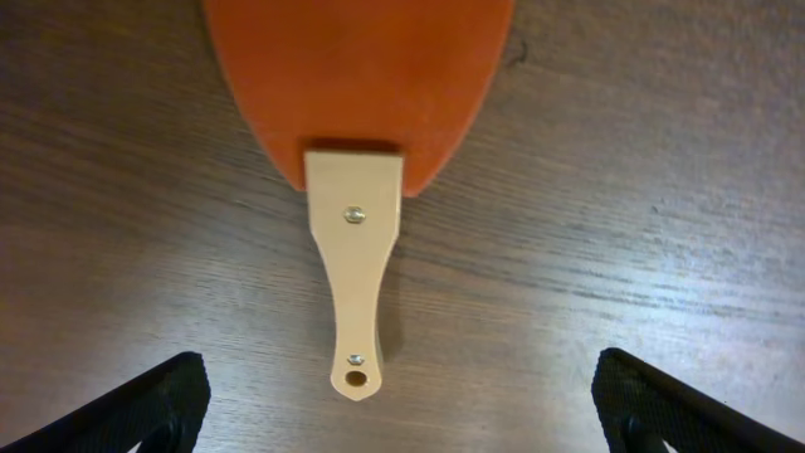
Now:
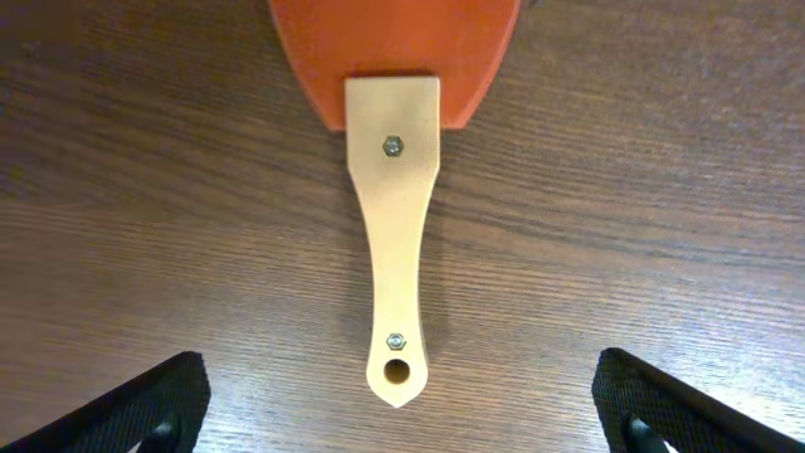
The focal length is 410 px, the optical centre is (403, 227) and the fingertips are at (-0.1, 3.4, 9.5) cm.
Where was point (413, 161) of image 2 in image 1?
[373, 228]
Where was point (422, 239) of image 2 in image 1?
[381, 285]
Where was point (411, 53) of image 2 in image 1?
[376, 126]
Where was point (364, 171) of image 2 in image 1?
[325, 234]
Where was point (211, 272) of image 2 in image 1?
[187, 288]
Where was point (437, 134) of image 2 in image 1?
[397, 205]
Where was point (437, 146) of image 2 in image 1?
[397, 216]
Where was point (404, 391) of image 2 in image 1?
[362, 391]
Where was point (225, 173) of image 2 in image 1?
[190, 207]
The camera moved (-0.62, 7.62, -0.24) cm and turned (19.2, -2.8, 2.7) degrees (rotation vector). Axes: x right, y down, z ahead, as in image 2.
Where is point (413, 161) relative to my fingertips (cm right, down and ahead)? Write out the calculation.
Same point in image 1: (373, 228)
Lens distortion: small
With the camera's turn undone = (373, 228) rotated by (-19.2, 2.8, -2.7) degrees = (396, 372)
Disparity in y = 372 - 161 = 211 px
Pixels from centre = 372 - 227 = 145 px
Depth = (focal length * move down - pixels from centre * move ahead) / disparity = (410 * 7.62 - 145 * (-0.24)) / 211 = (3124.2 - (-34.8)) / 211 = 3159 / 211 = 15.0 cm
Right of the camera = (x - centre x) * depth / focal length = (413 - 403) * 15.0 / 410 = 0.4 cm
Down from the camera = (y - centre y) * depth / focal length = (161 - 227) * 15.0 / 410 = -2.4 cm
Offset = (right, down, depth) - fingertips = (0.4, -2.4, 15.0) - (-0.1, 3.4, 9.5) = (0.5, -5.8, 5.5) cm
Between the fingers? no
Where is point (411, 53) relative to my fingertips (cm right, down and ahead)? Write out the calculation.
Same point in image 1: (376, 126)
Lens distortion: small
With the camera's turn undone = (376, 126) rotated by (-19.2, 2.8, -2.7) degrees = (395, 266)
Disparity in y = 266 - 53 = 213 px
Pixels from centre = 266 - 227 = 39 px
Depth = (focal length * move down - pixels from centre * move ahead) / disparity = (410 * 7.62 - 39 * (-0.24)) / 213 = (3124.2 - (-9.36)) / 213 = 3133.56 / 213 = 14.7 cm
Right of the camera = (x - centre x) * depth / focal length = (411 - 403) * 14.7 / 410 = 0.3 cm
Down from the camera = (y - centre y) * depth / focal length = (53 - 227) * 14.7 / 410 = -6.2 cm
Offset = (right, down, depth) - fingertips = (0.3, -6.2, 14.7) - (-0.1, 3.4, 9.5) = (0.4, -9.6, 5.2) cm
Between the fingers? no
